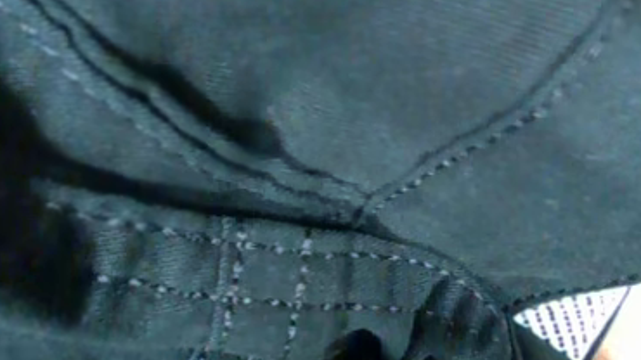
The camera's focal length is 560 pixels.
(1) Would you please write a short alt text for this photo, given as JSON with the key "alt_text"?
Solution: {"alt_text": "Blurry close-up of dark cloth with seams meeting and lines of light stitching, with a white dotted surface in the lower right corner."}
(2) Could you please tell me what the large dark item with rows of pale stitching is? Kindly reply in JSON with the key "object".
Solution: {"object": "a piece of dark stitched fabric, probably part of a garment"}
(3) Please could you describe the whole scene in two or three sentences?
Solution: The view is a soft, close-up look at dark grey-green fabric, with curved seams that meet near the middle. A band along the lower part is crossed by rows of light stitching. A white surface patterned with dark dots shows in the lower right corner, and a small dark shape sits at the bottom edge.
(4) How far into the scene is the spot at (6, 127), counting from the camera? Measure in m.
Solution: I'd say 0.102 meters.
